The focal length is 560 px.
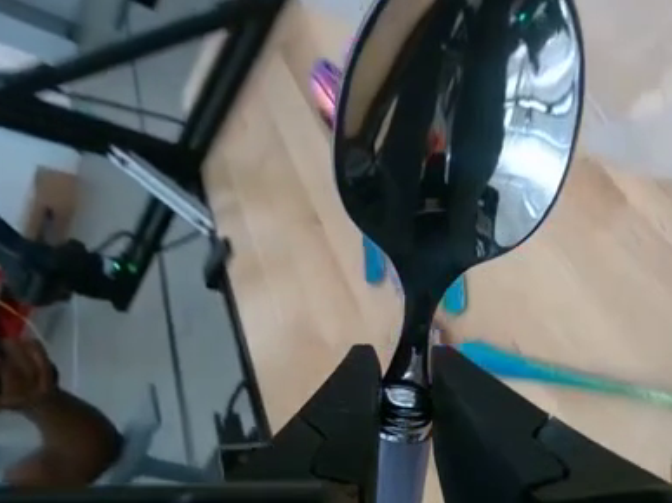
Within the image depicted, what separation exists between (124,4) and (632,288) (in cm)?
106.5

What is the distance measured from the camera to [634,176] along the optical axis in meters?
0.264

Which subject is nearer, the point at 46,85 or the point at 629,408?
the point at 629,408

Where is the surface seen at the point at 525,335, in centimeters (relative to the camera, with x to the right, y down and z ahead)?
(10.1, 4.5, 29.5)

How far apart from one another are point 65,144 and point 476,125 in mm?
661

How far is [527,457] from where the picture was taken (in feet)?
0.206

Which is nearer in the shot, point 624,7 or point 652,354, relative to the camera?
point 652,354

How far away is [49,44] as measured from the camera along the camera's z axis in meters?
4.798

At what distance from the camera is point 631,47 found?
11.02 inches

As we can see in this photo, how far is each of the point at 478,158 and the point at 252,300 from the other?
18.99 inches

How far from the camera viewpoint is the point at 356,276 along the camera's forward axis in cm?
42.6

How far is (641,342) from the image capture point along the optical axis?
245 mm

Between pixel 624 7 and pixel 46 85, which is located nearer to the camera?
pixel 624 7

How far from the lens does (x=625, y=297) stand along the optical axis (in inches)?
10.04

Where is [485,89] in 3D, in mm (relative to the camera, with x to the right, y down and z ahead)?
(23, -24, 85)

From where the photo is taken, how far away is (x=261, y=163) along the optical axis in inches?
23.65

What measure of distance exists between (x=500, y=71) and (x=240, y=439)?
48.8cm

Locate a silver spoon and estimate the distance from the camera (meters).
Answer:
(459, 101), 0.086 meters
